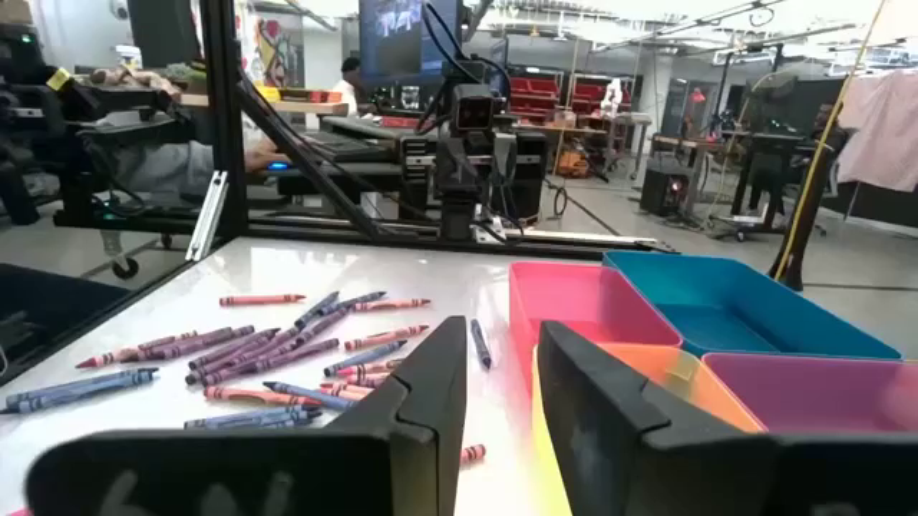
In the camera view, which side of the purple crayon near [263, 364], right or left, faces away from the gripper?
left
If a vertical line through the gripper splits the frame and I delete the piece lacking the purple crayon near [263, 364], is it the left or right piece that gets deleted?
right
